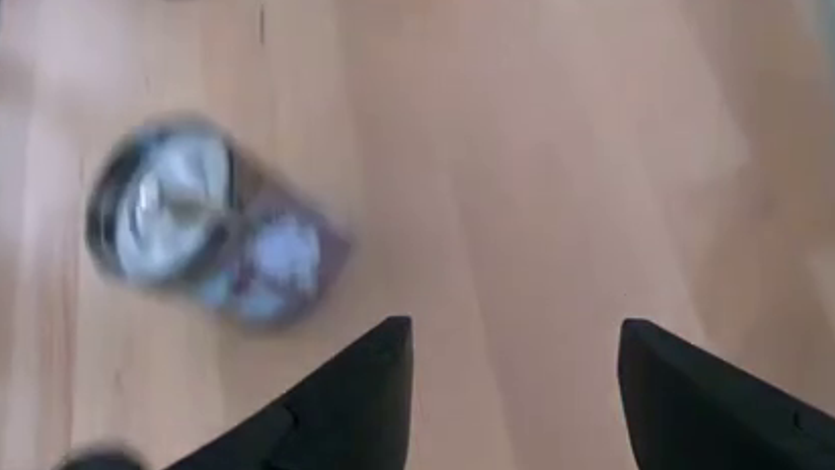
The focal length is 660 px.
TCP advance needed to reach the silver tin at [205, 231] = 14.9 centimetres
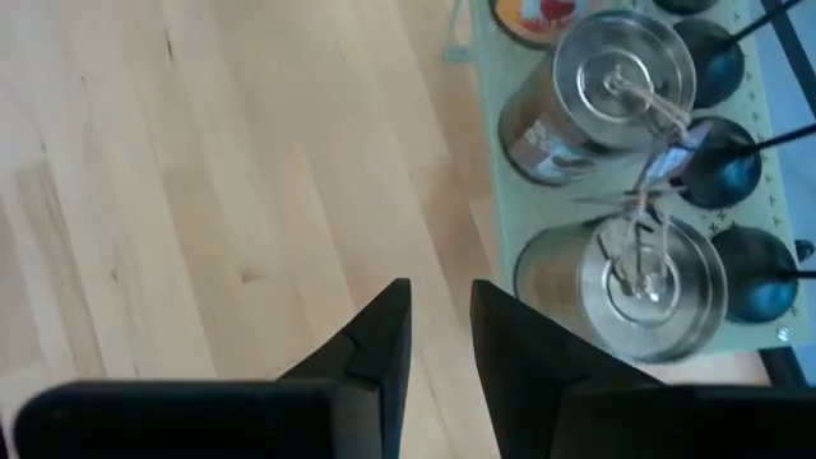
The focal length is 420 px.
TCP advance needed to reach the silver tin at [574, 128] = 11.5 centimetres
